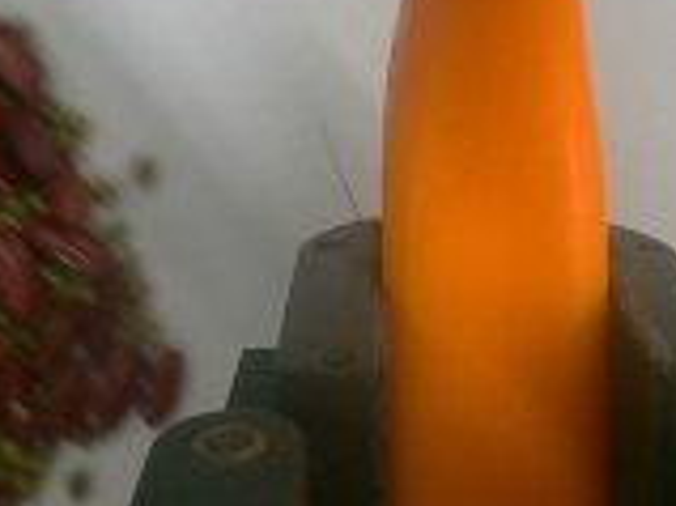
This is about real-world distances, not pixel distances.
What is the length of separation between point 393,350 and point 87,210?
4.06 inches

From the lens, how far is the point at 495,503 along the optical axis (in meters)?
0.081

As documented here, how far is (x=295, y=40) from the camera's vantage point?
0.187m

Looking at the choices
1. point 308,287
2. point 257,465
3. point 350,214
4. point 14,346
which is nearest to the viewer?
point 257,465

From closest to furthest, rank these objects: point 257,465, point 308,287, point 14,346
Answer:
1. point 257,465
2. point 308,287
3. point 14,346

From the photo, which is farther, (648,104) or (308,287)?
(648,104)

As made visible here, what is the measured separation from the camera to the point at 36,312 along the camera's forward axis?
0.168m

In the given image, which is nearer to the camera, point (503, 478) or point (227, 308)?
point (503, 478)

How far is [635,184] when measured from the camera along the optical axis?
20.6 cm

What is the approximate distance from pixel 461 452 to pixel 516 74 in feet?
0.108

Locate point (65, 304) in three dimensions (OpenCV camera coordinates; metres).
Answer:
(-0.048, 0.009, 0.170)

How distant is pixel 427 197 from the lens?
79mm

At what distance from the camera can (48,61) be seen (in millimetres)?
173

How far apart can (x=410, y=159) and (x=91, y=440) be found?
0.367 feet

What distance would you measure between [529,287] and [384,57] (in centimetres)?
12.0

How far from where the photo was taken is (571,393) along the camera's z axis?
0.081 meters

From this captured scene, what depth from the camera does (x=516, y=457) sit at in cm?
8.1

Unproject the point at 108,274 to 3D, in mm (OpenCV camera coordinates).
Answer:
(-41, 4, 173)

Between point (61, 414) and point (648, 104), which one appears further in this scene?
point (648, 104)

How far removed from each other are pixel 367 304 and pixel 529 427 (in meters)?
0.018

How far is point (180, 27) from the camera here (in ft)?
0.593

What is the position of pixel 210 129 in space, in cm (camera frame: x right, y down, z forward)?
(-2.4, -2.3, 18.1)

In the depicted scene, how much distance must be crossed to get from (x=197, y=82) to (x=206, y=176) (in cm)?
1.8
